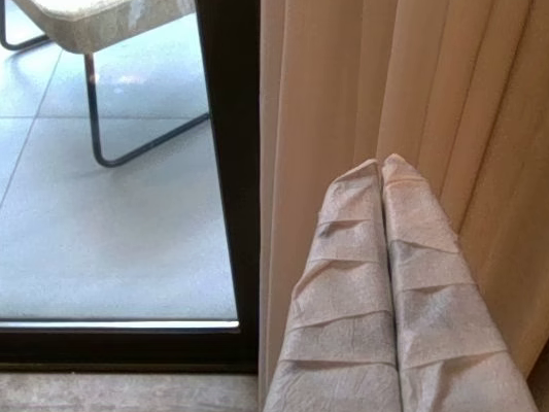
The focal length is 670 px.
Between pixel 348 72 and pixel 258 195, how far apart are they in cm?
39.7

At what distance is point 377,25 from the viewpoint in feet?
1.635

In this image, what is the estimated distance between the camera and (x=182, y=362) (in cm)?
126.7

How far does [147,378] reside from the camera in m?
1.252

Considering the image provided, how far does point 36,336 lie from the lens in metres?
1.254

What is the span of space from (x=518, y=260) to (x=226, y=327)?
0.754m

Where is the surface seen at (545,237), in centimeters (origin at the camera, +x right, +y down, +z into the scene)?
(22.4, 2.6, 53.3)

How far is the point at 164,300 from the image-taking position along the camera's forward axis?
1.319 metres

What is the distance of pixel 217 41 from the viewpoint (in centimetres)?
76.2

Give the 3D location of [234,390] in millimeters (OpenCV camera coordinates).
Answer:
(-70, 341, 1230)

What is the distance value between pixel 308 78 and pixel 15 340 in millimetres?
941

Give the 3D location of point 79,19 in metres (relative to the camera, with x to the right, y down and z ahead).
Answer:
(-0.360, -0.349, 1.287)

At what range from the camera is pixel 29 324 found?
1262 mm

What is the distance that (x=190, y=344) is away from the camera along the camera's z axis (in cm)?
125.1

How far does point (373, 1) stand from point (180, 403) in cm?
92.2

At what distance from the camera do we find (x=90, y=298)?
4.379 ft
